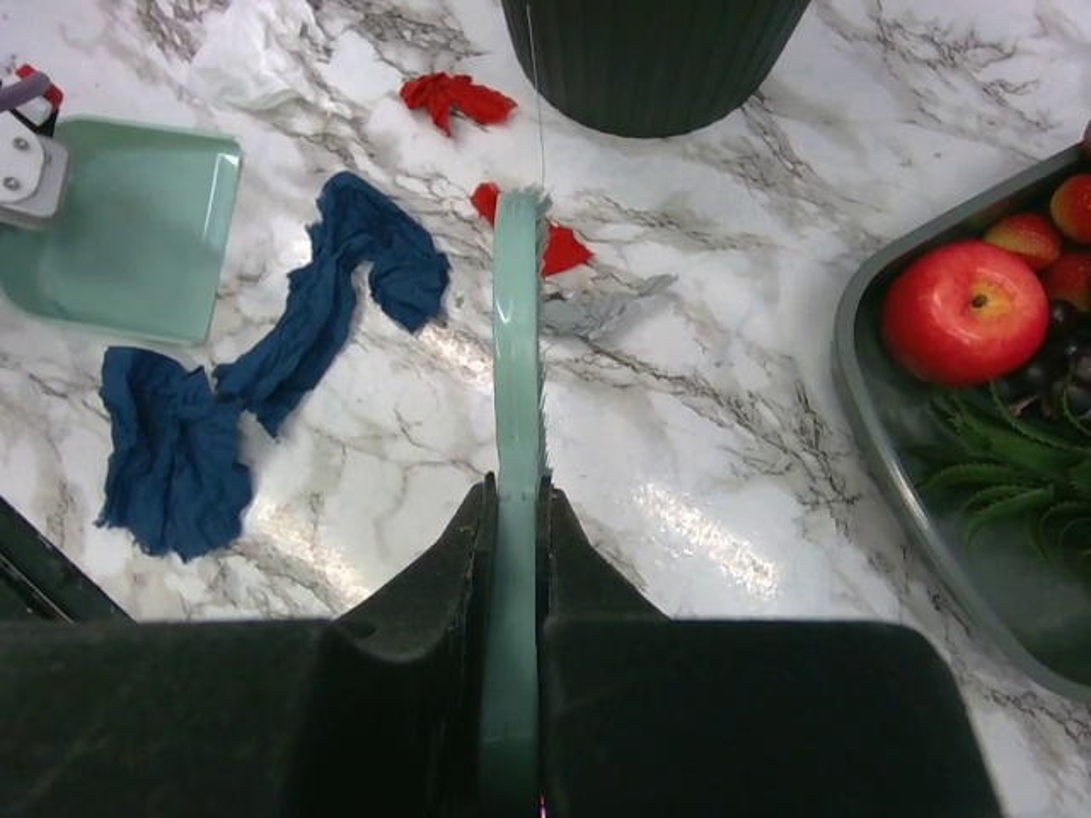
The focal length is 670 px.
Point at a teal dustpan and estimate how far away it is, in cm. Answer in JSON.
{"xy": [126, 263], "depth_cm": 43.5}
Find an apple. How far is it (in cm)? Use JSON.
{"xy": [967, 307], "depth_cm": 33.8}
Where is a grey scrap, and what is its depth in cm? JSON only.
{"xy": [585, 316], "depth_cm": 40.7}
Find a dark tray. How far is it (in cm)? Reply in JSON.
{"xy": [1028, 600], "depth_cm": 36.5}
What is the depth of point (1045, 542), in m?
0.335
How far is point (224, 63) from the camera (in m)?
0.454
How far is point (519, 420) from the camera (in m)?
0.149
